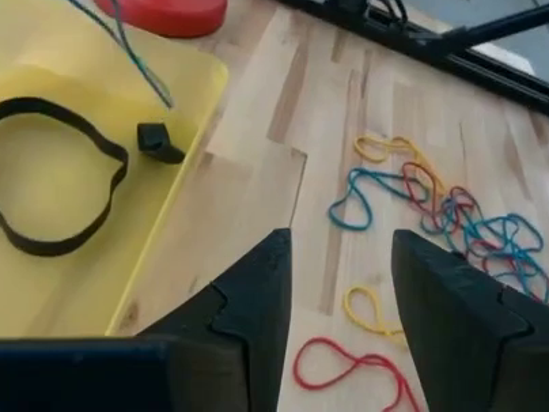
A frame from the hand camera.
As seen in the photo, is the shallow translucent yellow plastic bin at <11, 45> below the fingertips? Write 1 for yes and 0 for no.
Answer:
0.
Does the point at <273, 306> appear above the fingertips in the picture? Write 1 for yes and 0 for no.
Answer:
0.
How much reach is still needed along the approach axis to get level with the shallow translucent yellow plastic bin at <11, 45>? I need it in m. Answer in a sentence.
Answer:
Projected onto the approach axis, the distance from the fingertips to the shallow translucent yellow plastic bin at <11, 45> comes to 0.272 meters.
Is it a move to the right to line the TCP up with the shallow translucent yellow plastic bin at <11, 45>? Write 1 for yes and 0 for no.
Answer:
0
